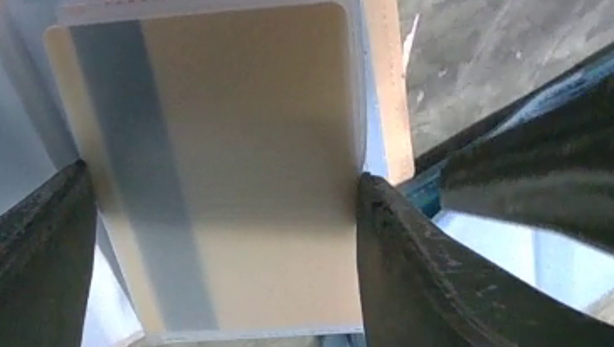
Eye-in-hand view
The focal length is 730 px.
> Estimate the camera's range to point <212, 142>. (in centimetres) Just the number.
14.4
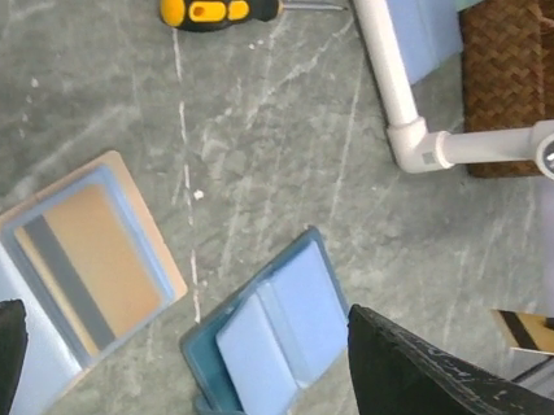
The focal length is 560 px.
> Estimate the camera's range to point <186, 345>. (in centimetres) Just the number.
36.3
